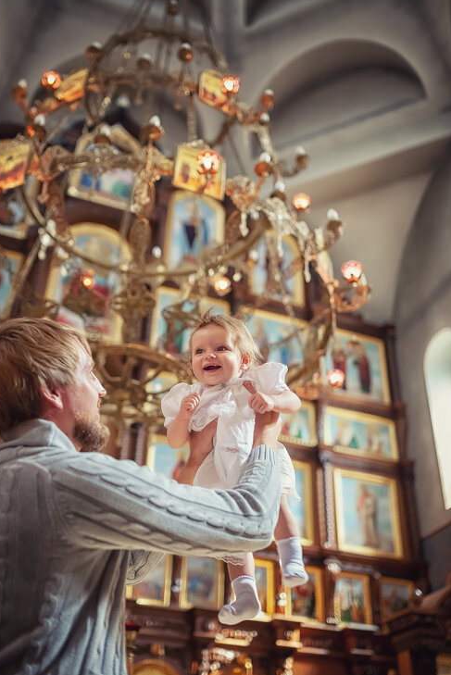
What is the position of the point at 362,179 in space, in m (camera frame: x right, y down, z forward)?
(2.94, -3.40, 14.14)

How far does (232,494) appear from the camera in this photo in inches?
59.3

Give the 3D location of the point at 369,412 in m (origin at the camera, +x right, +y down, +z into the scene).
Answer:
(2.86, 1.50, 13.06)

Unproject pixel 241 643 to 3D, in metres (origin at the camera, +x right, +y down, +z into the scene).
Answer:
(0.23, 4.42, 9.39)

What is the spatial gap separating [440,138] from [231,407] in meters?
12.6

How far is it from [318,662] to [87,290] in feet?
22.7

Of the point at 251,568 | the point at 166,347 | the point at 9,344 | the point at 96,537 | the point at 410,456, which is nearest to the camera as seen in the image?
the point at 96,537

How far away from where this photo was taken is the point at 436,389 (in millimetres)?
12706

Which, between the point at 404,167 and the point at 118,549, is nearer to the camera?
the point at 118,549

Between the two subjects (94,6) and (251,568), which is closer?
(251,568)

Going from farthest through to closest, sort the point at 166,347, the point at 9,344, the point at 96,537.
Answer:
the point at 166,347, the point at 9,344, the point at 96,537

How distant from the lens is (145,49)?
48.1 ft

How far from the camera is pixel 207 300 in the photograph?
13.0 metres

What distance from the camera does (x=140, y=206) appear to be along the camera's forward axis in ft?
18.3

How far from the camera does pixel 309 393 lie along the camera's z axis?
659 centimetres

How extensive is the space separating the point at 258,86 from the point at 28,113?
914 cm

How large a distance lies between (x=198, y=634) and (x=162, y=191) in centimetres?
870

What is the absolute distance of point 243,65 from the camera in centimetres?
1429

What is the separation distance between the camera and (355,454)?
40.6ft

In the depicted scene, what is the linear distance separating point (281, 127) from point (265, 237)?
9446 mm

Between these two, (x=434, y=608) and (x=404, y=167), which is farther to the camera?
(x=404, y=167)

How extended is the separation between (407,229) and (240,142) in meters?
4.08

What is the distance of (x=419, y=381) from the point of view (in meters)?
13.1
